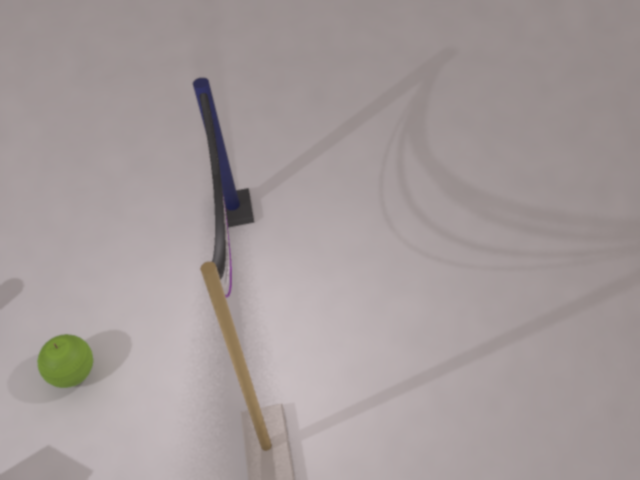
(1) Between the spot at (260, 413) and the spot at (436, 217), what's closest to the camera?
Solution: the spot at (260, 413)
(2) Is it the spot at (10, 141) or the spot at (226, 192) that's farther from the camera?
Solution: the spot at (10, 141)
(3) How far does the camera sit from the spot at (137, 264)?
Solution: 123 centimeters
(4) Can you tell how far the spot at (209, 118) is from the camera?
Solution: 108 centimeters
(5) How far from the camera would you say the spot at (79, 364) is?
Solution: 107 centimeters
(6) Estimate the real-world distance between the spot at (79, 364) and the spot at (10, 141).
Solution: 57 centimeters
(7) How distant is the spot at (226, 192) from the spot at (436, 217)?
Solution: 33 centimeters
